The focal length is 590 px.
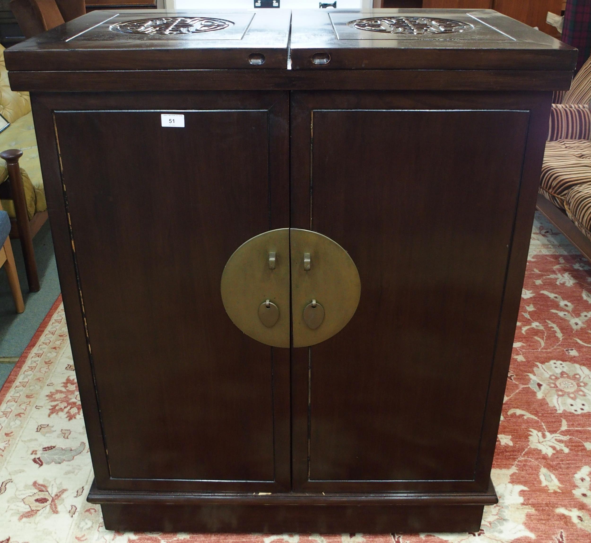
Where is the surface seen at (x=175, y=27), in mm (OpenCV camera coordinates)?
(-240, -489, 1183)

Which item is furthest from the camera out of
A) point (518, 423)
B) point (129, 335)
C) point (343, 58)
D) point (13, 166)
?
point (13, 166)

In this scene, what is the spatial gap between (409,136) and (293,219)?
0.25m

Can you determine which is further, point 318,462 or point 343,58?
point 318,462

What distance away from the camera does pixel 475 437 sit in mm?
1303

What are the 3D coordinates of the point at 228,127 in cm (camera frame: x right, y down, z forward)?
(-12, -25, 103)

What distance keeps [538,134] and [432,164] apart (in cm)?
19

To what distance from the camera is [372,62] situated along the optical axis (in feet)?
3.18

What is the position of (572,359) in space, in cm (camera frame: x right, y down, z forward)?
(96, 31, 205)

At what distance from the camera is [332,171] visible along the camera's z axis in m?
1.06

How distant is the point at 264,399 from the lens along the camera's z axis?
1.27 metres

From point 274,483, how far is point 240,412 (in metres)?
0.21

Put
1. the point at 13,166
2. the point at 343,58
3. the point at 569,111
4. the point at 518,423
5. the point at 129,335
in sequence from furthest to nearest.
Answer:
1. the point at 569,111
2. the point at 13,166
3. the point at 518,423
4. the point at 129,335
5. the point at 343,58

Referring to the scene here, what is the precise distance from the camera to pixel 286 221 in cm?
110

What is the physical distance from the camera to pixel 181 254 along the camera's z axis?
114cm

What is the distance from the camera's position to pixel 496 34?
1105 mm

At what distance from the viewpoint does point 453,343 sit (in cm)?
121

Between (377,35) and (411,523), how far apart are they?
42.8 inches

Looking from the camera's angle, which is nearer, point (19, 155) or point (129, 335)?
point (129, 335)

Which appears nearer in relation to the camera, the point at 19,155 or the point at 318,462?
the point at 318,462

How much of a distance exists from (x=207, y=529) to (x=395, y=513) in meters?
0.45

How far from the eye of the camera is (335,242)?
43.8 inches

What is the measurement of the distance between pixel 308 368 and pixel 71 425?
2.95ft
